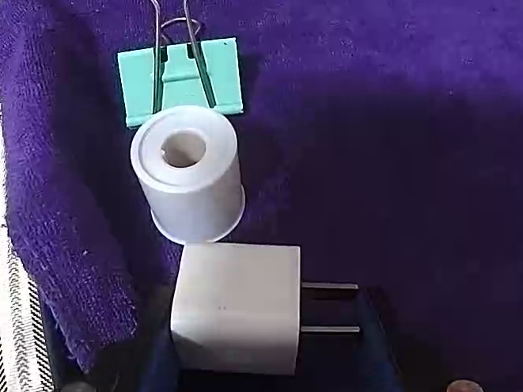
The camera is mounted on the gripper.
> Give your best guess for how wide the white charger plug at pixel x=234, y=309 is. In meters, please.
0.028 m
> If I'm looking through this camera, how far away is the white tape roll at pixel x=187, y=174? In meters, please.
0.121 m
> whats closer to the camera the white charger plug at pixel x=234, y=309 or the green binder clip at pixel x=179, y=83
The white charger plug
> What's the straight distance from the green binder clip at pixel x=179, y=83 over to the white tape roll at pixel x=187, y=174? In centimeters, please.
5.1 cm
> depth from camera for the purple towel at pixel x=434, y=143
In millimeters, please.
164 mm
